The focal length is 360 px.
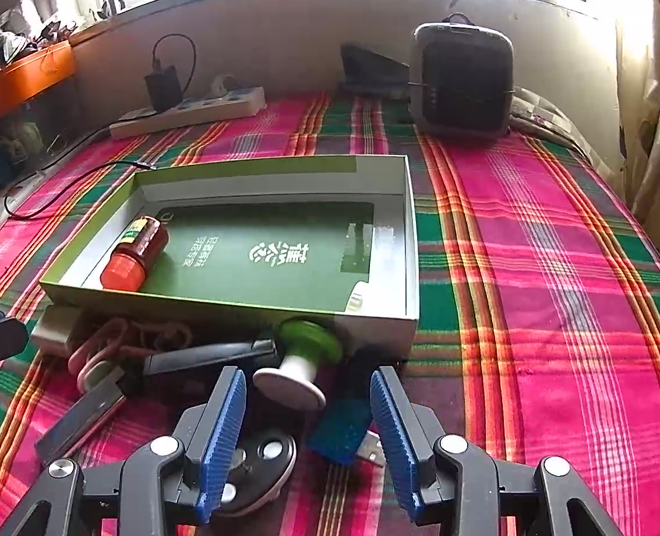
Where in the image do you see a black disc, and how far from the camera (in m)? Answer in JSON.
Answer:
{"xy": [258, 464], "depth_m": 0.122}

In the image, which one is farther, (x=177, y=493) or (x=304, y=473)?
(x=304, y=473)

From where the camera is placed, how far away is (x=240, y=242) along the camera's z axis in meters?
0.250

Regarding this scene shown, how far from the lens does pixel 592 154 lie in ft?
1.470

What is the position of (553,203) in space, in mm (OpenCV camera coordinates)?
(204, -60, 277)

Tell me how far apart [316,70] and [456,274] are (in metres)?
0.453

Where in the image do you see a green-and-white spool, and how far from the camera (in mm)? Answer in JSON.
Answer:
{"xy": [299, 362], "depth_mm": 153}

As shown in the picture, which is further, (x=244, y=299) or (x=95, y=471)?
(x=244, y=299)

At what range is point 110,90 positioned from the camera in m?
0.539

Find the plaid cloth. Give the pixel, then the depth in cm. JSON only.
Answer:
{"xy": [558, 269], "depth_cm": 21.7}

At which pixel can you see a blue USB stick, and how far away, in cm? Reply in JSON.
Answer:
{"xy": [342, 426], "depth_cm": 13.9}

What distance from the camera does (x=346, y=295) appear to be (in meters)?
0.209

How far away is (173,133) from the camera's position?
1.532 ft

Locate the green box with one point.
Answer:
[409, 222]

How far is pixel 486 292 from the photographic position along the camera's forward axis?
0.206m

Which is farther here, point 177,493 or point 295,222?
point 295,222

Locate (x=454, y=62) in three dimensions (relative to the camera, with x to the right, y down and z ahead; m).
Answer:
(0.135, -0.218, 0.319)

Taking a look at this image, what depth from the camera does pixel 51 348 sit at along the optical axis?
0.571 ft

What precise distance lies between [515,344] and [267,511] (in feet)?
0.499

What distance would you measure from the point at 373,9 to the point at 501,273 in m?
0.458

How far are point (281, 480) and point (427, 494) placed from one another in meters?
0.071

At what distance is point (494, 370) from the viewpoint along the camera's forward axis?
0.546 ft
